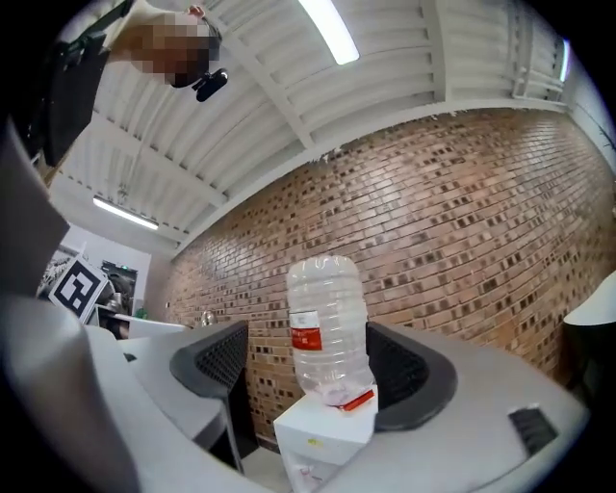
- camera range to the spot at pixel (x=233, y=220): 1.616 m
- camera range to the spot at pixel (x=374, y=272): 0.748 m
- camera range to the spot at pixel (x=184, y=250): 2.281 m
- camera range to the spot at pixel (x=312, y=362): 0.318 m
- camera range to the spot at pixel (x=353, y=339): 0.324 m
